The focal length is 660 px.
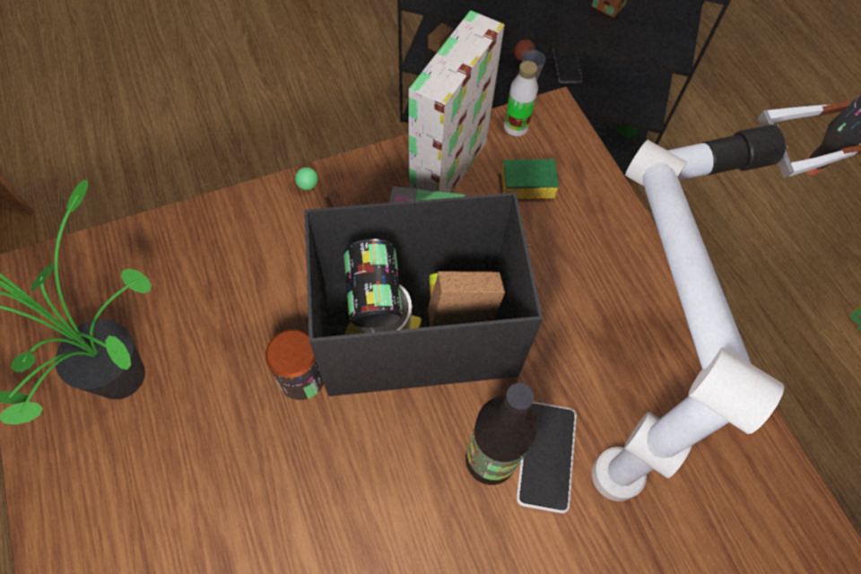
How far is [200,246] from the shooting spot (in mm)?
1148

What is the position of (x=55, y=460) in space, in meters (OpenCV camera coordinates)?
(-0.551, 0.255, 0.975)

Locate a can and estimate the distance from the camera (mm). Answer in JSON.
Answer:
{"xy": [372, 283], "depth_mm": 899}

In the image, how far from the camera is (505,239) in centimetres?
103.6

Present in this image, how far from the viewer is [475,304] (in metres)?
0.959

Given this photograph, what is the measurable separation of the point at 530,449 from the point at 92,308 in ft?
2.423

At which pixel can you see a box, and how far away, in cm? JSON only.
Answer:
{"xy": [465, 298], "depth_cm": 94.4}

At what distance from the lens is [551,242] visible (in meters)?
1.170

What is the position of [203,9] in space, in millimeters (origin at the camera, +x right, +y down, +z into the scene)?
(-888, -1084, 2594)

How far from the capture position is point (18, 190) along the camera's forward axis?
2183mm

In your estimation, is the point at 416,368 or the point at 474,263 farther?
the point at 474,263

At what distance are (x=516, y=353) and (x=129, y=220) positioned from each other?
2.356 ft

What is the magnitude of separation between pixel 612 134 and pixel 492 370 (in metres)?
1.579

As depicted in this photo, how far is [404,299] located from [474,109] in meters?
0.344

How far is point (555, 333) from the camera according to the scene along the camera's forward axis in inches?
42.91

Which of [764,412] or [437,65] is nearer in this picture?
[764,412]

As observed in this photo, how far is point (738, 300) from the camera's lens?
206.7 cm

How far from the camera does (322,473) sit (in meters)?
0.976

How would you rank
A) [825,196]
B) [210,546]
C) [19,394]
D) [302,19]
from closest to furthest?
[19,394] < [210,546] < [825,196] < [302,19]
